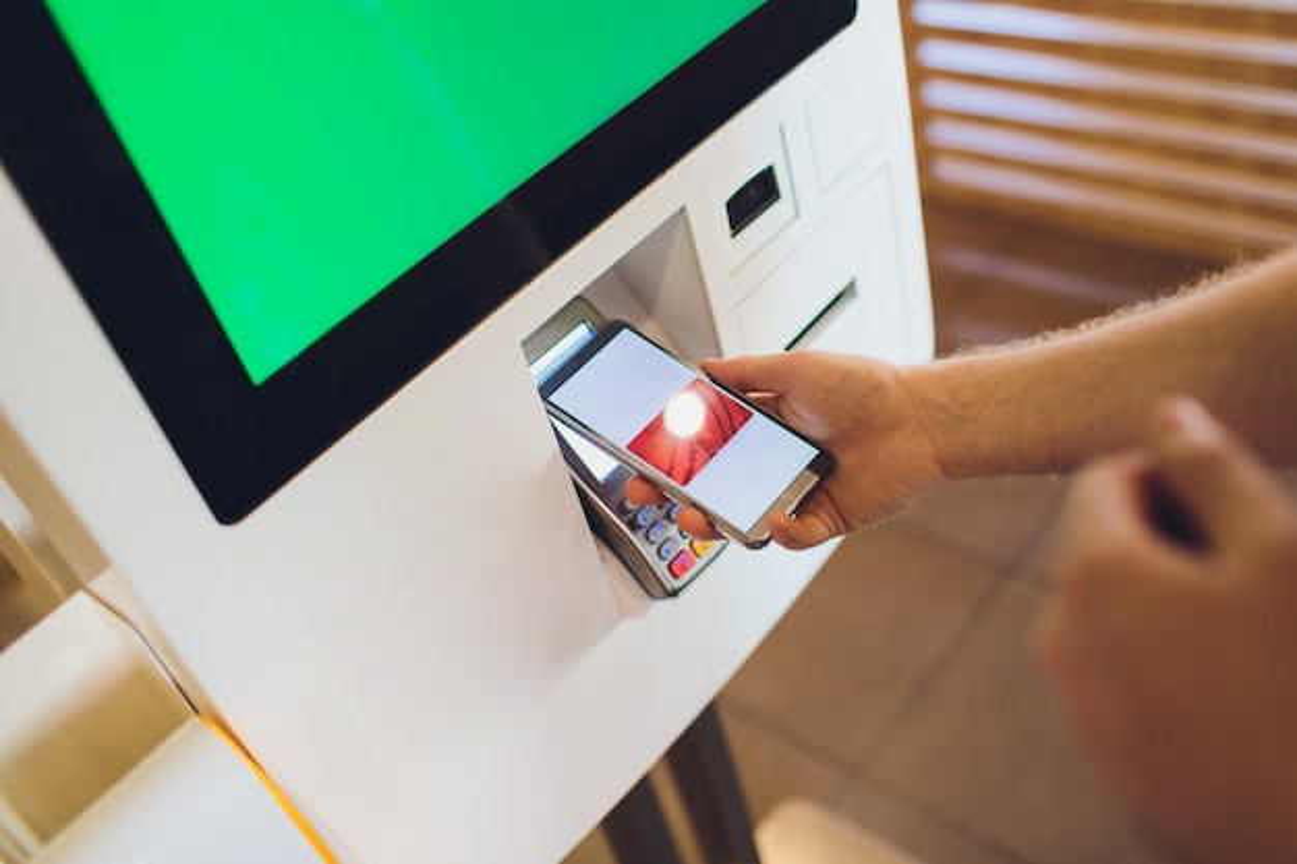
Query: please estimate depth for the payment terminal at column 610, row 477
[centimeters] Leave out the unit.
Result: 98.2
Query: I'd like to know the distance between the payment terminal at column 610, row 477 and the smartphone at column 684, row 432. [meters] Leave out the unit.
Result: 0.043
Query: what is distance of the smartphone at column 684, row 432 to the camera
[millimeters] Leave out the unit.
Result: 979
